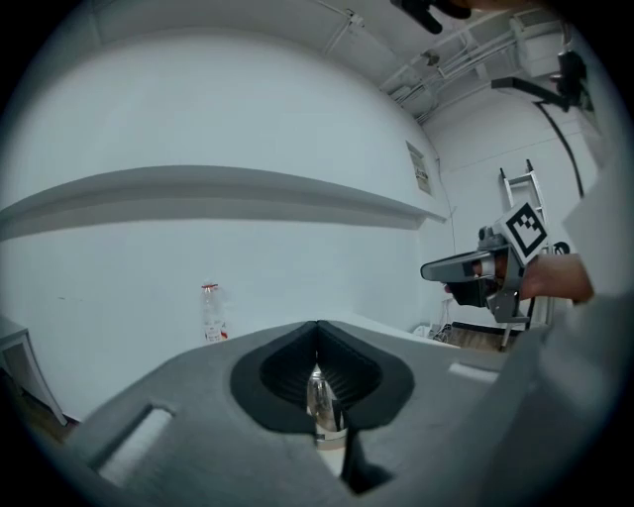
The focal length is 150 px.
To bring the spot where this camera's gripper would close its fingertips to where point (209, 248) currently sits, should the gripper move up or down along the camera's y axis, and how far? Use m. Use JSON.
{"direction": "up", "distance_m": 0.070}

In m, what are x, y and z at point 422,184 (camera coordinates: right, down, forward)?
(1.156, -0.748, 1.379)

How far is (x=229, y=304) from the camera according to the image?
0.58 m

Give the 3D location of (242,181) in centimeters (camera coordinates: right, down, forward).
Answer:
(-32.6, -30.3, 56.9)

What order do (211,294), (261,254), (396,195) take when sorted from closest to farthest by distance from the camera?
1. (211,294)
2. (261,254)
3. (396,195)

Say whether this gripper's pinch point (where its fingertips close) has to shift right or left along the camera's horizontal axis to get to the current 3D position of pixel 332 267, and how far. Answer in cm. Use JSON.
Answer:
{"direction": "right", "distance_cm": 7.4}

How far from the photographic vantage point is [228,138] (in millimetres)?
472

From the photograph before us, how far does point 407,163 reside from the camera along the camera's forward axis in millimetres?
1243

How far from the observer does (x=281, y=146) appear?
1.944 feet

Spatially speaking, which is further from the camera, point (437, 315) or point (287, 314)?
point (437, 315)

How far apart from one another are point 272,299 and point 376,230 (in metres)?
0.86

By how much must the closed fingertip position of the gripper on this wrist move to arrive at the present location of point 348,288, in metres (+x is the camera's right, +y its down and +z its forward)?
(0.178, 0.174, 0.789)

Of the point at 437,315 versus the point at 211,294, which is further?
the point at 437,315

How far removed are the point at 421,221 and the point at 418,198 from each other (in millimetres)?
375

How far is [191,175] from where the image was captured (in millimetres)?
443

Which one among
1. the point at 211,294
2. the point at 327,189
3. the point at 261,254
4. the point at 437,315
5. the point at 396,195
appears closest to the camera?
the point at 211,294

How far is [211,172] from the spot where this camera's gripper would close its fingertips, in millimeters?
656

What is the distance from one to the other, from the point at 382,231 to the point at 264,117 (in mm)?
1072

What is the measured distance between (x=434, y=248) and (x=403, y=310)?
1020mm

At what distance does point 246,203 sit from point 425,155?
2.41 metres

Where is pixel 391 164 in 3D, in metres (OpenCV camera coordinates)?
(0.609, -0.722, 1.062)

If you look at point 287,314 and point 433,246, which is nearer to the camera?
point 287,314

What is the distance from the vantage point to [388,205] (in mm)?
1094

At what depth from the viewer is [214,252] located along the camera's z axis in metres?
0.57

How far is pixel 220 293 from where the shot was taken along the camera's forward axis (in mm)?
567

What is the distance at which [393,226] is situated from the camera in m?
1.20

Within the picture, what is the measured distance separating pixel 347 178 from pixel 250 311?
0.84 metres
